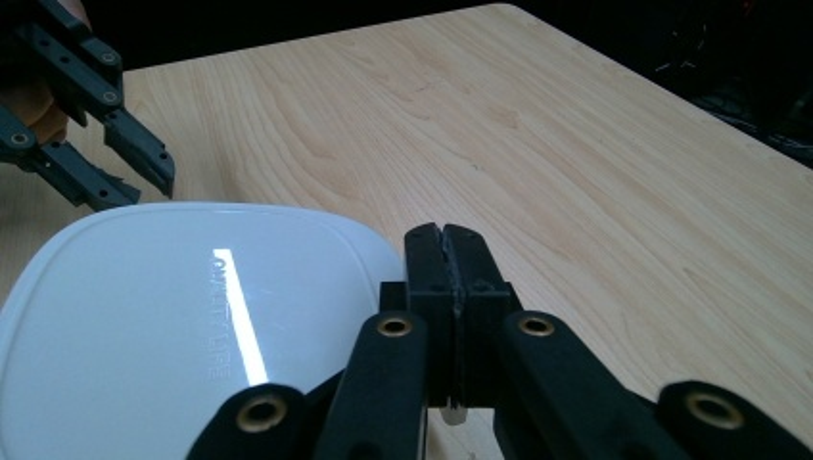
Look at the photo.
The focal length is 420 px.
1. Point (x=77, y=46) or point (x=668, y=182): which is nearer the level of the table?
It's point (x=668, y=182).
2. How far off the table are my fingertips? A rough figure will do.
The tips are 12 cm up.
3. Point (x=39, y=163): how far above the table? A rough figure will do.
It's 9 cm up.
